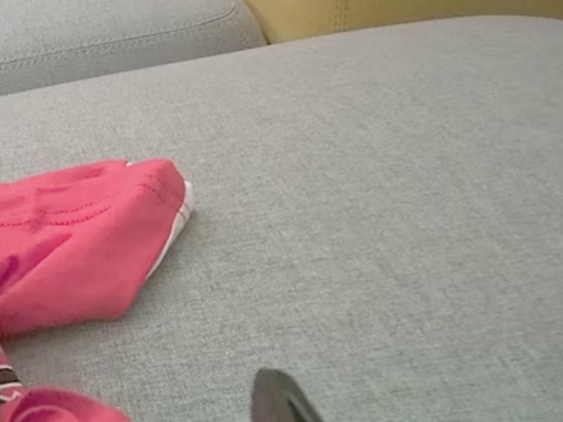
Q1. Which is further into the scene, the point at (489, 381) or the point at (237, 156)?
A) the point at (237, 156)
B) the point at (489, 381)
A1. A) the point at (237, 156)

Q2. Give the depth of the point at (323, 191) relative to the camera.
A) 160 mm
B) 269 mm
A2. B) 269 mm

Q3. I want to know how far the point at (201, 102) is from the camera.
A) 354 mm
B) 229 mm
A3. A) 354 mm

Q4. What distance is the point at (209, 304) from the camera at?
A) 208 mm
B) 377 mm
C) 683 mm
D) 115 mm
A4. A) 208 mm

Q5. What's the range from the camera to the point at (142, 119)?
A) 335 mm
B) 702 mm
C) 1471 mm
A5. A) 335 mm

